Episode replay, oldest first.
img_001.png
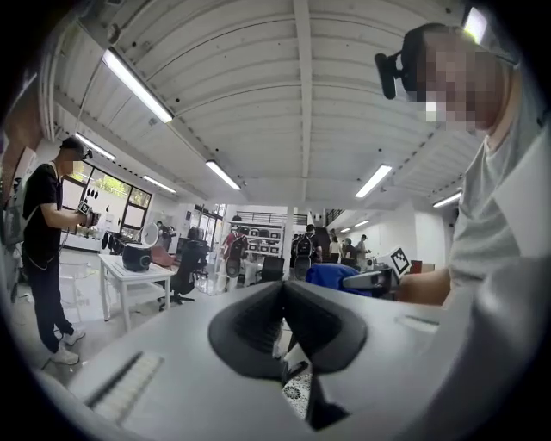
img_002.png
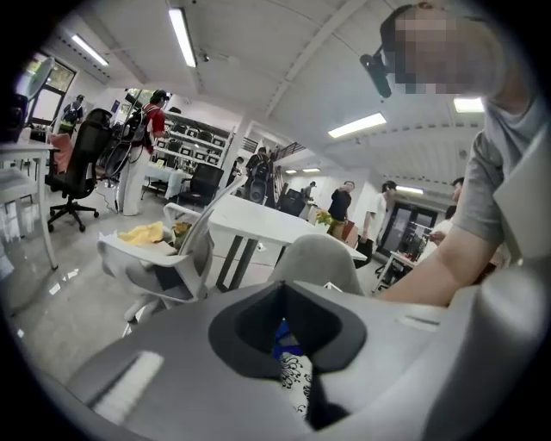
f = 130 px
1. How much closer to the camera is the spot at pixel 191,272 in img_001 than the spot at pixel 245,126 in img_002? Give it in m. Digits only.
1.19
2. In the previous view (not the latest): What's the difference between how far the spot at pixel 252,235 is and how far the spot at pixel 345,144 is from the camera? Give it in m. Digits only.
2.05
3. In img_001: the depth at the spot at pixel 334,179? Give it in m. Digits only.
2.84
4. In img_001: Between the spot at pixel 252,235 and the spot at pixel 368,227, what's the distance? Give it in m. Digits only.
4.73
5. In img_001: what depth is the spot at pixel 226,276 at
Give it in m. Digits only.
2.54
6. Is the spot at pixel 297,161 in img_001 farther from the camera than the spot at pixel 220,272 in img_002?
Yes
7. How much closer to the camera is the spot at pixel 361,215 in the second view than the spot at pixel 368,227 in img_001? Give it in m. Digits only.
1.19
